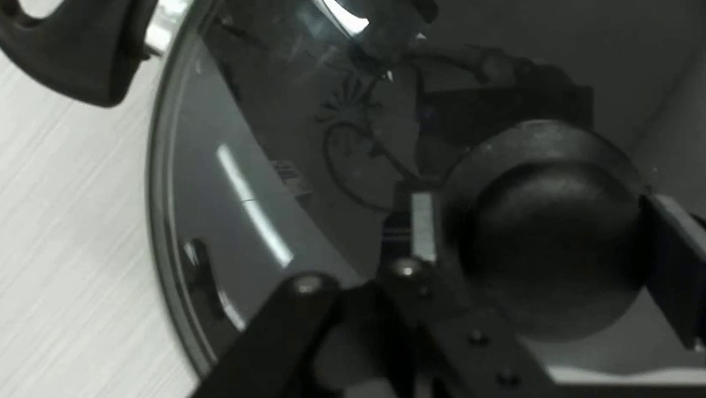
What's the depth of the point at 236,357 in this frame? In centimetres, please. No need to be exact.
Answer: That's 10 centimetres.
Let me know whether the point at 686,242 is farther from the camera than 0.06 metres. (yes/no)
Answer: yes
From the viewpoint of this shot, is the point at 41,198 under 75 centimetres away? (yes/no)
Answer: yes
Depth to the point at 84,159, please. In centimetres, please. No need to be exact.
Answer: Maybe 33 centimetres.
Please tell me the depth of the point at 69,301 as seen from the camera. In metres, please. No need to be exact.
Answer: Around 0.35 metres.
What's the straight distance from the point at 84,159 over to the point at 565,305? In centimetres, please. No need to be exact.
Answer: 26 centimetres or so.
